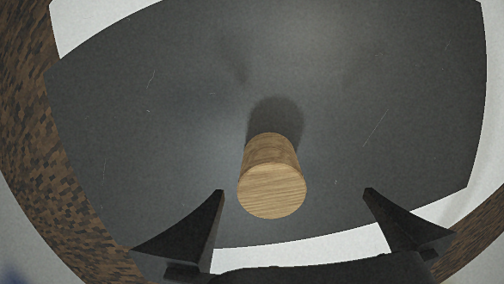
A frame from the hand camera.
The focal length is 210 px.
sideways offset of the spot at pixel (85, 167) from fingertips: 27 centimeters left.
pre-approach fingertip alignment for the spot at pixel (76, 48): 24 centimeters left, 12 centimeters up.
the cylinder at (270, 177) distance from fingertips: 3 centimeters.
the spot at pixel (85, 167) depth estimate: 21 centimeters.
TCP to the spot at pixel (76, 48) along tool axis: 9 centimeters.
